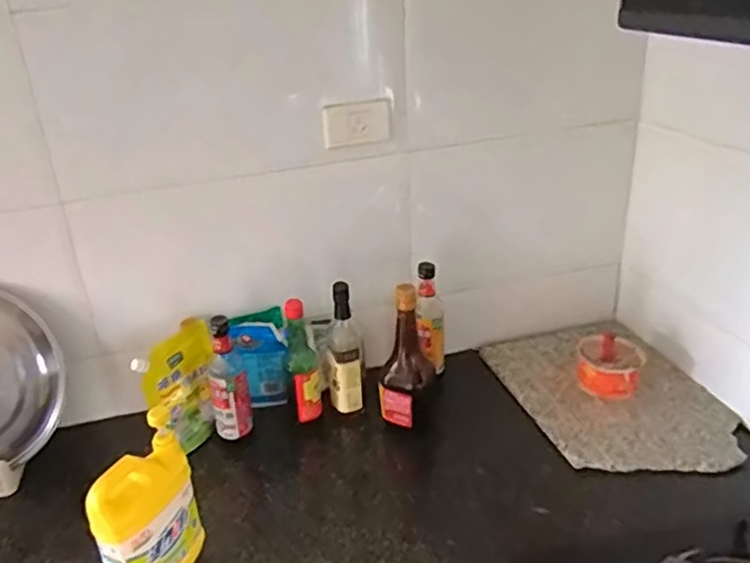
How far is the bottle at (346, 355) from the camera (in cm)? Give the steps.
Opposite edges: (340, 280), (346, 414)
True size ~ 23.6 cm
Size in the image = sqrt((346 - 340)**2 + (414 - 280)**2) = 134 px
Focal length ~ 620 px
Distance = focal length * true size / size in the image = 620 * 23.6 / 134 = 109.2 cm
